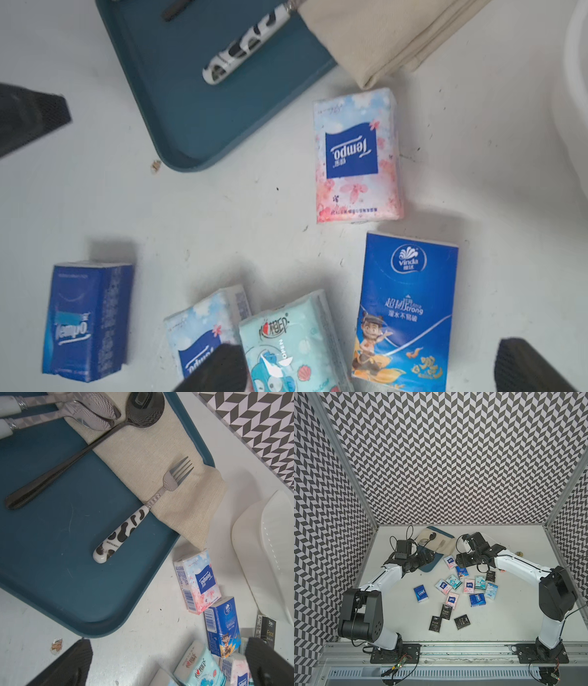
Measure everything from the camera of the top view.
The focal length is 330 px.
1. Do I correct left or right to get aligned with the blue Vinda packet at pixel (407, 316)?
right
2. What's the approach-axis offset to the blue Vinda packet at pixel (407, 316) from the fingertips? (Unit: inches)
~2.6 in
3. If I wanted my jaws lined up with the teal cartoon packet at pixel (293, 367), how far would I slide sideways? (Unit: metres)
0.033 m to the left
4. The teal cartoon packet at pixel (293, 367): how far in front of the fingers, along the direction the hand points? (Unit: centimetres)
~5.8 cm
